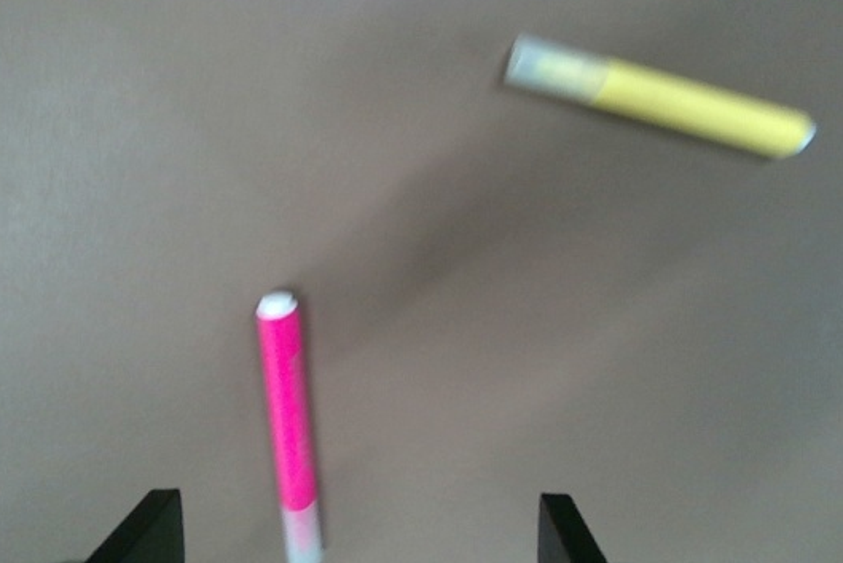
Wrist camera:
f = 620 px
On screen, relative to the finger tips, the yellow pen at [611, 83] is higher.
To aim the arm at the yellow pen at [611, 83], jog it 9 cm to the right and 13 cm up.
